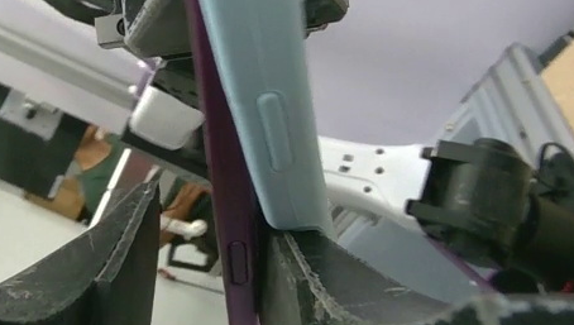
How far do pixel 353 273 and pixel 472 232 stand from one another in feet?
1.172

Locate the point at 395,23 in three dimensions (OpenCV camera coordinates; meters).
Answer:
(0.130, -0.172, 0.690)

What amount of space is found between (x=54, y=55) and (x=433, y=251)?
21.27 inches

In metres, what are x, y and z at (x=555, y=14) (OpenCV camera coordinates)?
(0.306, -0.172, 0.670)

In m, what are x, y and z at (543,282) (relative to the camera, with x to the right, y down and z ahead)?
(0.205, 0.096, 0.486)

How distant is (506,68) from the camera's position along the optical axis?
2.293 ft

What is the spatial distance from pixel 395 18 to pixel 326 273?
642 millimetres

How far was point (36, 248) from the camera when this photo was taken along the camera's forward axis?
2.765m

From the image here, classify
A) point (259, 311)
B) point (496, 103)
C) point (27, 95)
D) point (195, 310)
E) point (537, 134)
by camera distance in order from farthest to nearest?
point (195, 310) > point (27, 95) > point (496, 103) > point (537, 134) > point (259, 311)

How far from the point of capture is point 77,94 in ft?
3.291

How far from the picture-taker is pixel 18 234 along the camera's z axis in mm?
2769

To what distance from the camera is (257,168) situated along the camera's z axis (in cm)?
9.8

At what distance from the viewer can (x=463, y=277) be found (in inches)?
23.82

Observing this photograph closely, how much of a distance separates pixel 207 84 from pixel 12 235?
3.032 meters

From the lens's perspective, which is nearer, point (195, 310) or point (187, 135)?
point (187, 135)

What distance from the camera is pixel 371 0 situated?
67.3cm

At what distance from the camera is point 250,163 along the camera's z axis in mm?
98

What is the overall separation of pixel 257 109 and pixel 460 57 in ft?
2.234

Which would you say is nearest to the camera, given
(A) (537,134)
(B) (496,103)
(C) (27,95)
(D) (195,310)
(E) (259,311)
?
(E) (259,311)

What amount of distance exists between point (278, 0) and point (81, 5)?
20.8 centimetres

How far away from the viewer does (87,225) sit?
9.997 ft

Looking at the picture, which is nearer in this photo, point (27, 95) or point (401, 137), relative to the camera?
point (401, 137)

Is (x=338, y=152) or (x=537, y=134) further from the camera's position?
(x=537, y=134)
